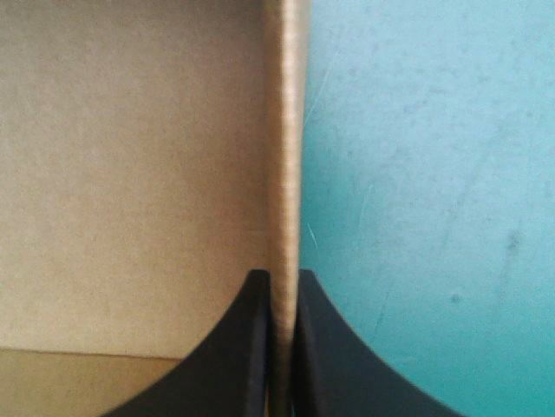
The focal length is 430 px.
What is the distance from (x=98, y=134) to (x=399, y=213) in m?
0.14

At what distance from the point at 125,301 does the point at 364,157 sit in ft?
0.44

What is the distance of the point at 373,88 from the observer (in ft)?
0.63

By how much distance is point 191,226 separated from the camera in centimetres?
20.4

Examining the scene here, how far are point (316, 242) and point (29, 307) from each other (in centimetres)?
14.6

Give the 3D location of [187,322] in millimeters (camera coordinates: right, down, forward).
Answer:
(-43, 66, 210)

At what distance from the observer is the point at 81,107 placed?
0.630ft

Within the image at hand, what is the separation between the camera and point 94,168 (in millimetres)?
200

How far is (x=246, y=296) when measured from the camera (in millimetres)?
100

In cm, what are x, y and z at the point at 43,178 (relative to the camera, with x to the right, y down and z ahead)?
(-10.9, -0.4, 20.2)

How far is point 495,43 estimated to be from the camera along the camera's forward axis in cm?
18.7

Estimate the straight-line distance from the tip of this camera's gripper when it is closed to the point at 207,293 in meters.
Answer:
0.09

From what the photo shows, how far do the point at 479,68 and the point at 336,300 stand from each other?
0.410ft

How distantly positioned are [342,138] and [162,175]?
85 millimetres

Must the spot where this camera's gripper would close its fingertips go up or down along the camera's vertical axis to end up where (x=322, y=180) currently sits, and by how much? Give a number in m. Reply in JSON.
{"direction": "up", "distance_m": 0.036}

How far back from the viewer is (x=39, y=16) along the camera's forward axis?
0.18 meters

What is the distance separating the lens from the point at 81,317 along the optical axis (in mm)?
214

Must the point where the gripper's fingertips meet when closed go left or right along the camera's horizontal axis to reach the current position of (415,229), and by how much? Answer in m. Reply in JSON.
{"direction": "right", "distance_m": 0.064}

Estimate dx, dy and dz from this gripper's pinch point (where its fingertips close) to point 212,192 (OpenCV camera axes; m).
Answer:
(-0.032, -0.030, 0.078)

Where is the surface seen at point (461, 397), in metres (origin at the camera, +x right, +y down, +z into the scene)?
(0.092, 0.104, 0.215)

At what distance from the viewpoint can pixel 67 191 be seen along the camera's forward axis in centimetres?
20.3

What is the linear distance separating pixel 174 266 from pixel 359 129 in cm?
10.9
